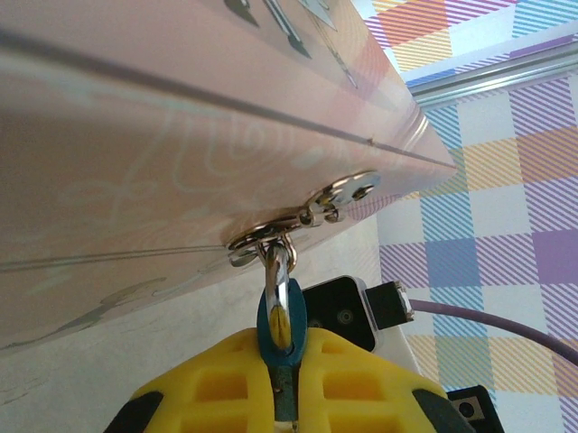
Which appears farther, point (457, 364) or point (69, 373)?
point (457, 364)

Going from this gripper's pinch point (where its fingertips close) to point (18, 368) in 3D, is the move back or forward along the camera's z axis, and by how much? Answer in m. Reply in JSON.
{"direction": "forward", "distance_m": 0.046}

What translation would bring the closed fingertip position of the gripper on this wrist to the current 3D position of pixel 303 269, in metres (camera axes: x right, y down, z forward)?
(0.020, 0.019, 0.279)

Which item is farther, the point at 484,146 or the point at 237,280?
the point at 484,146

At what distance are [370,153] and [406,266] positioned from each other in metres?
0.668

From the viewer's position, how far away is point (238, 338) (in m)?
0.084

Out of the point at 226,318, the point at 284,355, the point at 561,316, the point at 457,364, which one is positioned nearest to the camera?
the point at 284,355

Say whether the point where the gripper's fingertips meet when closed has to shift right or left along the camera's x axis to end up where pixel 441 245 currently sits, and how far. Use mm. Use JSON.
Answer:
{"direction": "right", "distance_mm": 299}

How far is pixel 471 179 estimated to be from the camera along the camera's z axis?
0.664 metres

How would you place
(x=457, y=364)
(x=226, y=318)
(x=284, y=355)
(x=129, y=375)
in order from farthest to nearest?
(x=457, y=364) → (x=226, y=318) → (x=129, y=375) → (x=284, y=355)

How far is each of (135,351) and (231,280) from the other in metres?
0.092

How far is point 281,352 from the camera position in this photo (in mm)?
75

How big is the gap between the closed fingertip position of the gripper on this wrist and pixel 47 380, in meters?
0.118

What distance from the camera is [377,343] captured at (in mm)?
183

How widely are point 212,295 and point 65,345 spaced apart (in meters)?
0.101

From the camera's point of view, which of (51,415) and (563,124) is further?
(563,124)

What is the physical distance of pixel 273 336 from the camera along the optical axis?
0.075 meters

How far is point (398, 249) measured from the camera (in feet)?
2.328

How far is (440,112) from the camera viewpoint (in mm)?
707

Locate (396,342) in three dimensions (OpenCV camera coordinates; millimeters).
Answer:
(59, 66, 186)

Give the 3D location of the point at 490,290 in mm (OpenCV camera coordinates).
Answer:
(368, 130, 625)

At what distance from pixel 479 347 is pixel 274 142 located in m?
0.708

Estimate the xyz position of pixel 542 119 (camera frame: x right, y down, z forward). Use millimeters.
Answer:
(458, -174, 622)

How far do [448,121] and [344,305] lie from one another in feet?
2.075

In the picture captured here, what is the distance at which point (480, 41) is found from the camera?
1.894 feet

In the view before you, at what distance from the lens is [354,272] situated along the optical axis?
0.522 metres

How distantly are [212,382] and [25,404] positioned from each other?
0.390 feet
